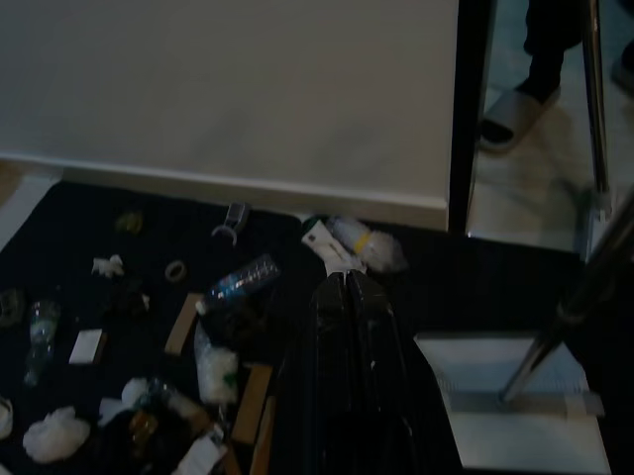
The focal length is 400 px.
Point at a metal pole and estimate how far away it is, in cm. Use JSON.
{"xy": [601, 195], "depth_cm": 63.7}
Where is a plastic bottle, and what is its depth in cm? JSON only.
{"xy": [261, 271], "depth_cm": 79.6}
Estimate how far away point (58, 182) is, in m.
1.113
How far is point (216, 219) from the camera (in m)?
0.922
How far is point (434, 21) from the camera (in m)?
0.469
